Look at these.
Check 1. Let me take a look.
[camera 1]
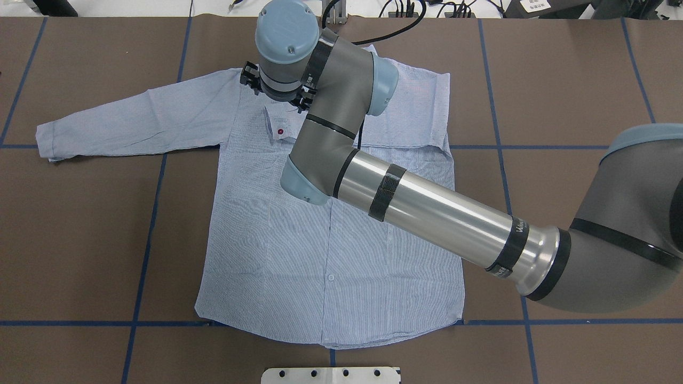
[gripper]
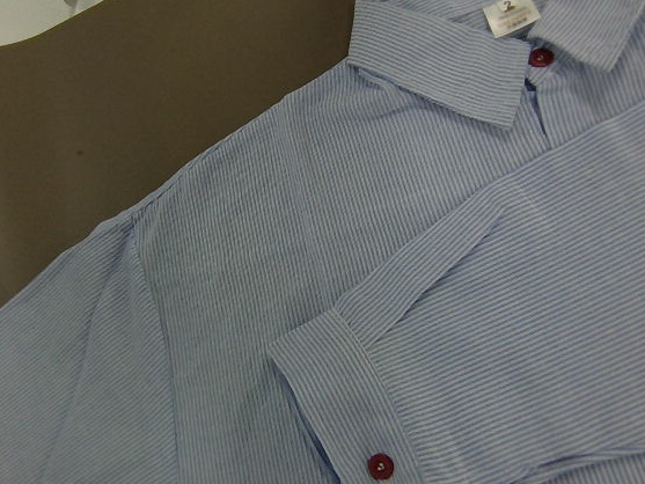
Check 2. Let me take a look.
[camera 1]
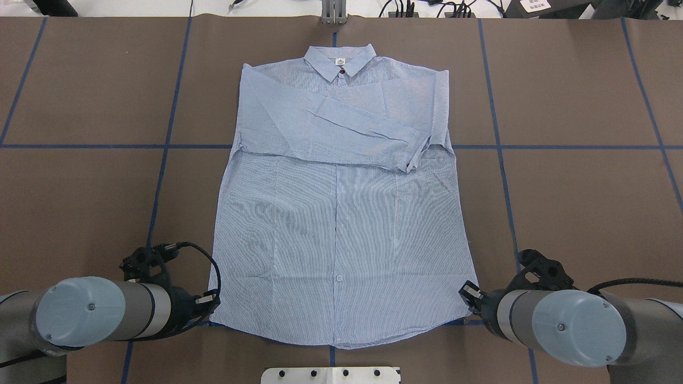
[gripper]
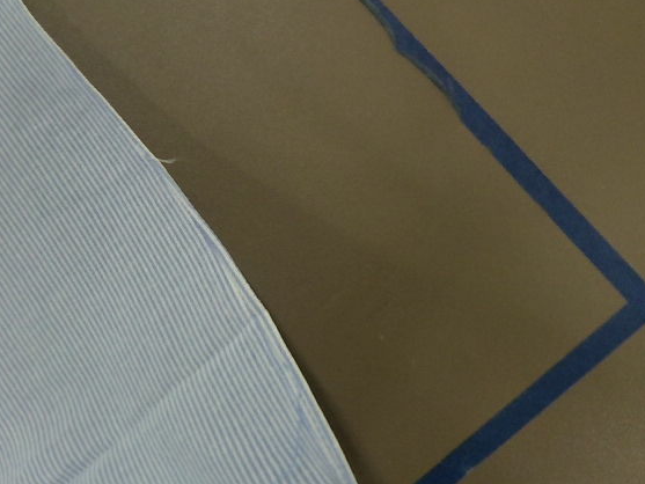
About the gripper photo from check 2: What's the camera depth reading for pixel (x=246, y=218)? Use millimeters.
226
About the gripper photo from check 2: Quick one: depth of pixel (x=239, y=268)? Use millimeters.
224
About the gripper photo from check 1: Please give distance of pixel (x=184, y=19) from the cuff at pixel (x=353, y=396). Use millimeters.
285
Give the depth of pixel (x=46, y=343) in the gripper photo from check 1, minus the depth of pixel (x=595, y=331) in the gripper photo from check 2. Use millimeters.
143
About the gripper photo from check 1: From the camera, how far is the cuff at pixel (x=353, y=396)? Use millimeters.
290
